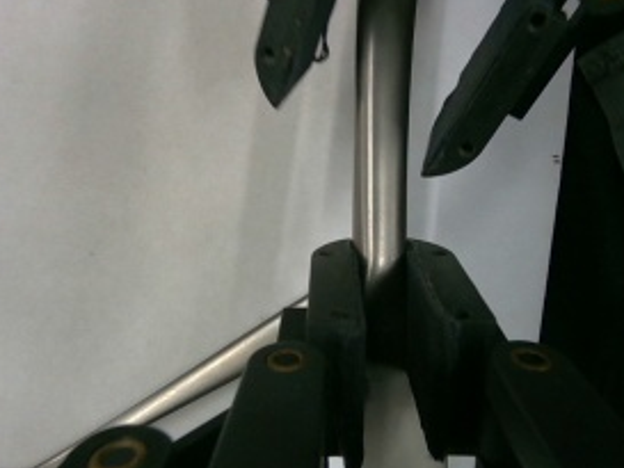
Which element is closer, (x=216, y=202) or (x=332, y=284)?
(x=332, y=284)

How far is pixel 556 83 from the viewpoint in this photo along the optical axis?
0.159m

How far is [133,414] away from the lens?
15.4 cm

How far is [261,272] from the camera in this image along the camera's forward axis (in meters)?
0.157

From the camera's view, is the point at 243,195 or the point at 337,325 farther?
the point at 243,195

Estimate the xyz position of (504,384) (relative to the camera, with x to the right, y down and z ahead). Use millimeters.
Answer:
(23, 18, 58)

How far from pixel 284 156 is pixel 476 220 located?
65 mm

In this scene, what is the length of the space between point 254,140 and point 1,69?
82 mm

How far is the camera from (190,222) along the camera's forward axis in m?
0.158

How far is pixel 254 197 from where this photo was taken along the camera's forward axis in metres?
0.158

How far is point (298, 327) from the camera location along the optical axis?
0.087 meters

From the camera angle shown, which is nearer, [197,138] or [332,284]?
[332,284]

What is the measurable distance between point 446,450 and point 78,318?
0.126 metres

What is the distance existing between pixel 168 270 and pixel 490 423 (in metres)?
0.116

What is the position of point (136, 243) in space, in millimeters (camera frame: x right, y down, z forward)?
(-55, 3, 158)

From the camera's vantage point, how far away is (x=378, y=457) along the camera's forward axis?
0.091 m

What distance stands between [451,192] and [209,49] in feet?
0.295

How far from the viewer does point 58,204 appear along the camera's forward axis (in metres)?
0.159

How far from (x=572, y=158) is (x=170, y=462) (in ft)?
0.643

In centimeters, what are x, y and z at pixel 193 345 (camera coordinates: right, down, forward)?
(-3.7, 3.5, 15.6)

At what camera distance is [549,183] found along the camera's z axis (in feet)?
0.519
